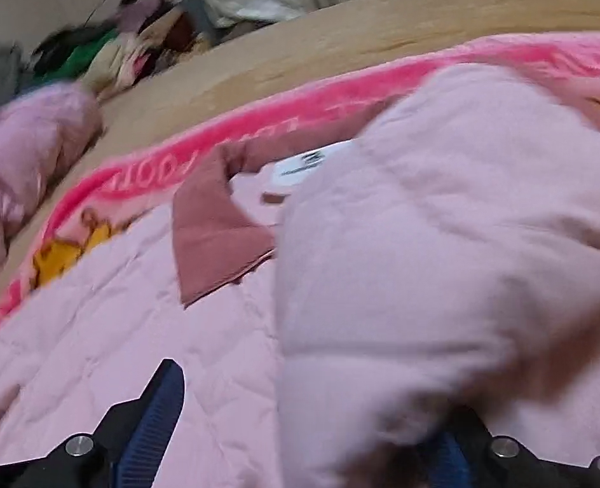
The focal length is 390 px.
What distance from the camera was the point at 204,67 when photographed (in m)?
1.113

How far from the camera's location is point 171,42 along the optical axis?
1810 mm

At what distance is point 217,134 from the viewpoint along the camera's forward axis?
0.517 metres

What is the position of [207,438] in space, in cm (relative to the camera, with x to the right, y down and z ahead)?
(-4.6, 9.6, 17.4)

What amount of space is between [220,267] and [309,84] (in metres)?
0.367

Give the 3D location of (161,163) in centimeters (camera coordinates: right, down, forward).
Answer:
(-19.2, -11.4, 51.1)

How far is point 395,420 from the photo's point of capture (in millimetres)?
80

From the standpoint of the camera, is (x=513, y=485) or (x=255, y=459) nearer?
(x=513, y=485)

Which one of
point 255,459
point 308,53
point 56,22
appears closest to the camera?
point 255,459

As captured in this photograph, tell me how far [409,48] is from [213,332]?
0.551 meters

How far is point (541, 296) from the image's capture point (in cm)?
7.9

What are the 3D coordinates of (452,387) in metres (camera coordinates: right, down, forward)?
(0.034, 0.031, 0.078)

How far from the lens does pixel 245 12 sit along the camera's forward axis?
2055 millimetres

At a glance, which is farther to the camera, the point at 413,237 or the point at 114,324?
the point at 114,324

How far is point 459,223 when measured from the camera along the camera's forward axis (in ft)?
0.305

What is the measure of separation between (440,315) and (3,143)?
930 mm

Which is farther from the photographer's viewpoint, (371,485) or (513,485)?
(371,485)

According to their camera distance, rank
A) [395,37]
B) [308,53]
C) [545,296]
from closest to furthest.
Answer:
[545,296]
[395,37]
[308,53]

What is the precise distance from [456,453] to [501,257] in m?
0.046

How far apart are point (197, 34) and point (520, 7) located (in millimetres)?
1982

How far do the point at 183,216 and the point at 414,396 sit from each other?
0.895ft

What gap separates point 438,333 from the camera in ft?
0.267

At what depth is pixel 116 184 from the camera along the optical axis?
0.497 metres
